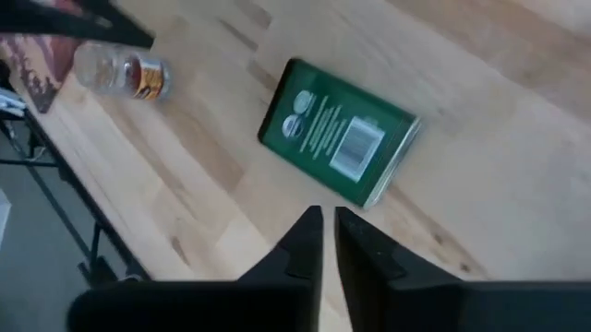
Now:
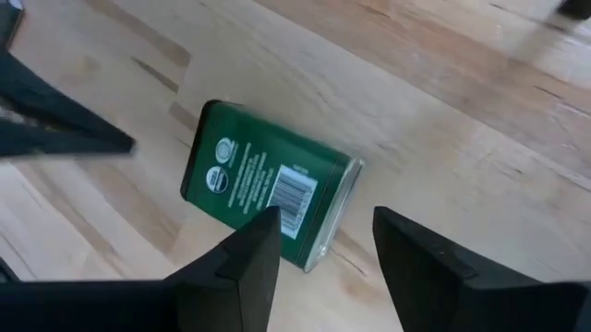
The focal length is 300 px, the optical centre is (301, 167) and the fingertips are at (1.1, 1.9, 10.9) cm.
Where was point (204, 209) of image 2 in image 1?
[277, 152]
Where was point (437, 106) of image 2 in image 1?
[498, 79]
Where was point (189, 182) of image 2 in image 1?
[267, 127]
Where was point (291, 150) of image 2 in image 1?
[363, 105]
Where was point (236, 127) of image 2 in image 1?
[316, 82]
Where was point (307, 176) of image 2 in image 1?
[377, 127]
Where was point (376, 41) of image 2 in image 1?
[450, 16]
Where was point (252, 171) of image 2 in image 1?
[326, 121]
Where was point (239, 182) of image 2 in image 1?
[313, 130]
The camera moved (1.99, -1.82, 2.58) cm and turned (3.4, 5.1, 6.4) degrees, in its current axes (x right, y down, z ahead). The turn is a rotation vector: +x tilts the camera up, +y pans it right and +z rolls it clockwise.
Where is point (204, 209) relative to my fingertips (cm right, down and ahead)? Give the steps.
Same point in image 1: (277, 152)
Lens distortion: small
With the camera's turn undone = (277, 152) rotated by (-3.4, -5.1, -6.4) degrees = (249, 174)
Disparity in x = 249 - 204 = 45 px
Pixels from centre = 249 - 301 = -52 px
Depth = (focal length * move right - pixels from centre * move ahead) / disparity = (300 * 1.99 - (-52) * 2.58) / 45 = (597 - (-134.16)) / 45 = 731.16 / 45 = 16.2 cm
Right of the camera = (x - centre x) * depth / focal length = (204 - 301) * 16.2 / 300 = -5.2 cm
Down from the camera = (y - centre y) * depth / focal length = (209 - 167) * 16.2 / 300 = 2.3 cm
Offset = (right, down, depth) - fingertips = (-5.2, 2.3, 16.2) - (1.1, 1.9, 10.9) = (-6.3, 0.4, 5.3) cm
If I closed now, would that point be between the fingertips? no
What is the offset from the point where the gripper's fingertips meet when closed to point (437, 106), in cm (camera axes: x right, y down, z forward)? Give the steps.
Same point in image 1: (498, 79)
Lens distortion: small
With the camera's turn undone = (498, 79) rotated by (-3.4, -5.1, -6.4) degrees = (450, 83)
Disparity in y = 83 - 106 = -23 px
Pixels from centre = 83 - 167 = -84 px
Depth = (focal length * move down - pixels from centre * move ahead) / disparity = (300 * (-1.82) - (-84) * 2.58) / (-23) = (-546 - (-216.72)) / (-23) = -329.28 / (-23) = 14.3 cm
Right of the camera = (x - centre x) * depth / focal length = (437 - 301) * 14.3 / 300 = 6.5 cm
Down from the camera = (y - centre y) * depth / focal length = (106 - 167) * 14.3 / 300 = -2.9 cm
Offset = (right, down, depth) - fingertips = (6.5, -2.9, 14.3) - (1.1, 1.9, 10.9) = (5.4, -4.8, 3.4) cm
If I closed now, would that point be between the fingertips? no
